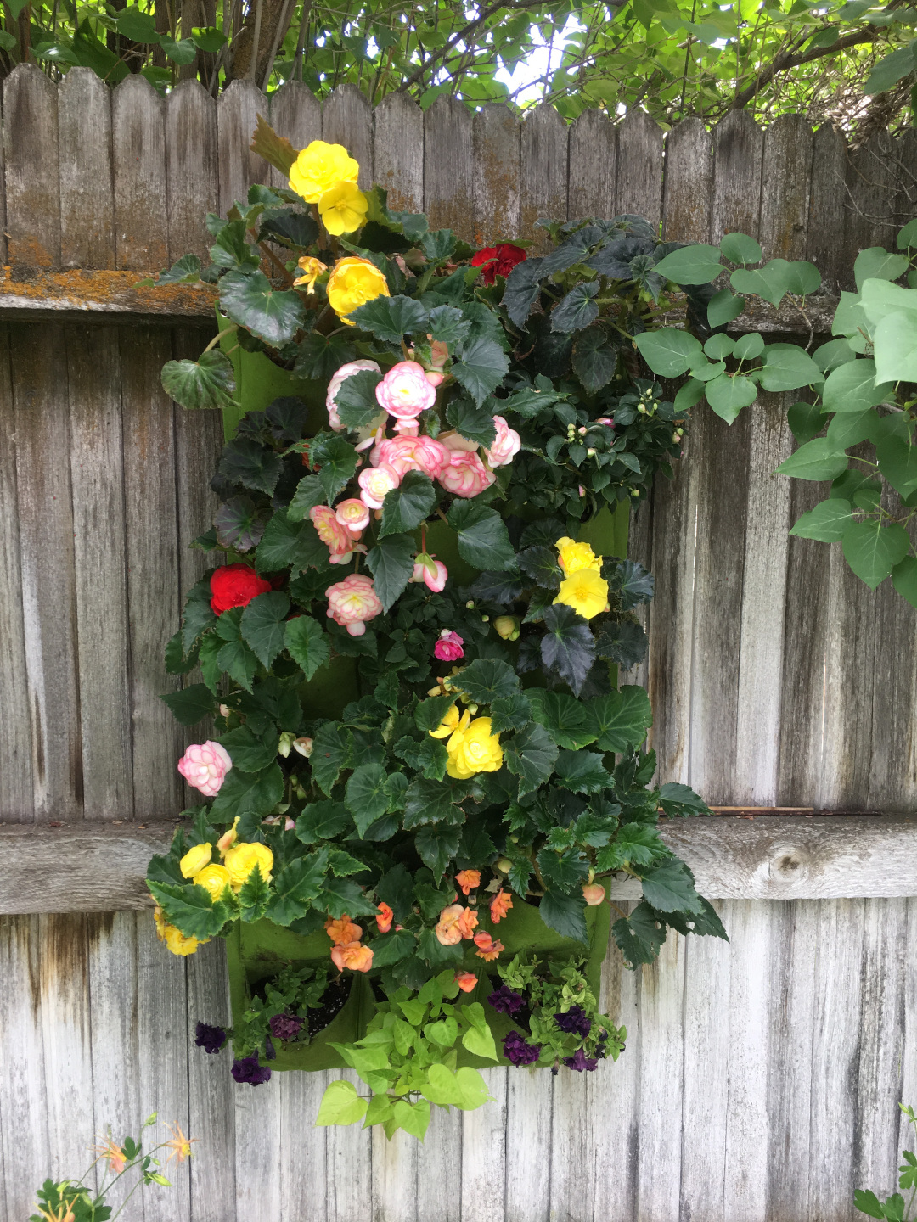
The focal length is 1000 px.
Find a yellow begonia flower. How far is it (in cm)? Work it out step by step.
Location: (321, 170)
Edges: (290, 186), (350, 155)
Apparent size = sqrt((350 - 290)**2 + (186 - 155)**2) = 68 px
Real size ~ 10.0 cm
Distance from the camera = focal length * real size / apparent size = 1000 * 10.0 / 68 = 147.1 cm
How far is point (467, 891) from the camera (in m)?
1.695
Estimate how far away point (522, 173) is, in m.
1.845
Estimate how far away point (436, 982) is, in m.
1.755
